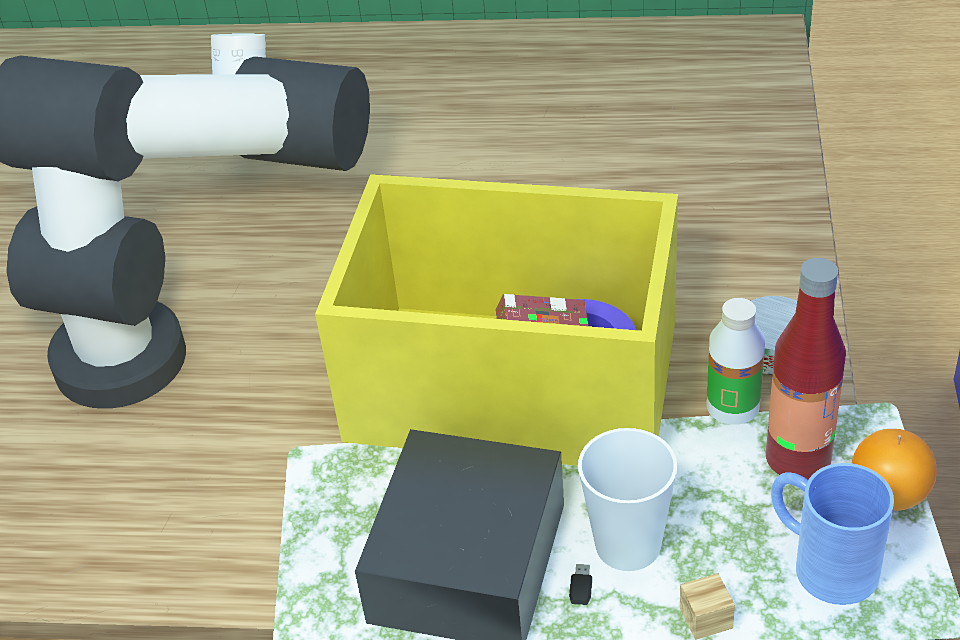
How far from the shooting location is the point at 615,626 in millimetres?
1244

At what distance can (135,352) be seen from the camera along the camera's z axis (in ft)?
4.841

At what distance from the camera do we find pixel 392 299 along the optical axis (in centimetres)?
151.7

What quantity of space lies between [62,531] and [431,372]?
376 millimetres

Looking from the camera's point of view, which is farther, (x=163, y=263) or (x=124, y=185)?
(x=124, y=185)

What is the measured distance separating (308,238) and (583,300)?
0.386 meters

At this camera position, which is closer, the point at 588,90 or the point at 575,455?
the point at 575,455

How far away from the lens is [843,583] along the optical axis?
122.3 centimetres

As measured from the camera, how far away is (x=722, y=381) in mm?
1364

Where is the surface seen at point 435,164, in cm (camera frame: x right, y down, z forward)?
(-5.2, -18.2, 172.8)

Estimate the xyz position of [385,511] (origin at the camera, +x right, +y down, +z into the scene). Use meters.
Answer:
(-0.081, 0.163, 1.256)

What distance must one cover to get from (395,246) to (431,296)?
0.237ft

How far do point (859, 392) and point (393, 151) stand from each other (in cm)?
98.3

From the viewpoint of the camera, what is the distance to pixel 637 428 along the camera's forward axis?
1.324 meters

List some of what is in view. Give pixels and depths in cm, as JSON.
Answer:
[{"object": "USB stick", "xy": [581, 585], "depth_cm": 126.7}, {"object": "mug", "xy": [833, 548], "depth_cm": 119.6}]

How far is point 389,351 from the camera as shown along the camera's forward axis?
1317 mm

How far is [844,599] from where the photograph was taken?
4.060 ft

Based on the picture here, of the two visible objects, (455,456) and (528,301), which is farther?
(528,301)
